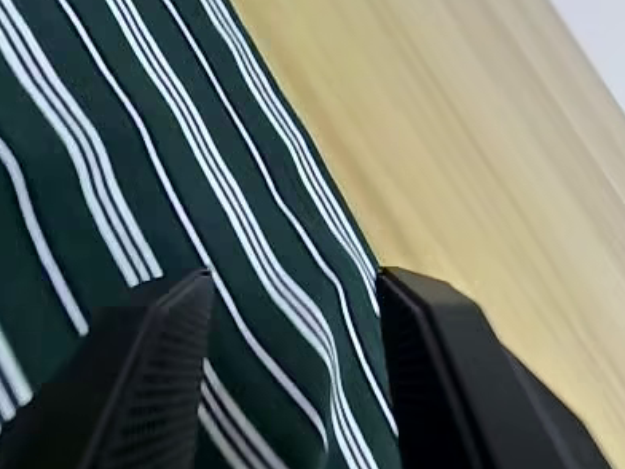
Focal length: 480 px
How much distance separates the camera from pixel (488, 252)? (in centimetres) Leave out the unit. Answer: 24.2
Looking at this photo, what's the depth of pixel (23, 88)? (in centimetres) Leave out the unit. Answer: 11.7
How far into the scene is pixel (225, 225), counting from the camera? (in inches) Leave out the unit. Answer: 5.6
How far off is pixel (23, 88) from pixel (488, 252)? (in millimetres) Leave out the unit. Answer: 207
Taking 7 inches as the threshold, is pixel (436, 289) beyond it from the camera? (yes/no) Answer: No
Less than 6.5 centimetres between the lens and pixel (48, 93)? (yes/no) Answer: No
